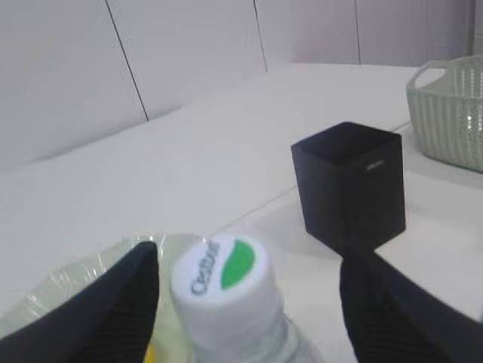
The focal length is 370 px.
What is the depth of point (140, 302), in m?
0.10
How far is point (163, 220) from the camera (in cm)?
48.1
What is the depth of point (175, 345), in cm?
30.3
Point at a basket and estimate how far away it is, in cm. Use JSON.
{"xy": [445, 106], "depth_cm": 42.0}
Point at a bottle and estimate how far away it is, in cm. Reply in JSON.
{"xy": [227, 299], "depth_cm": 10.4}
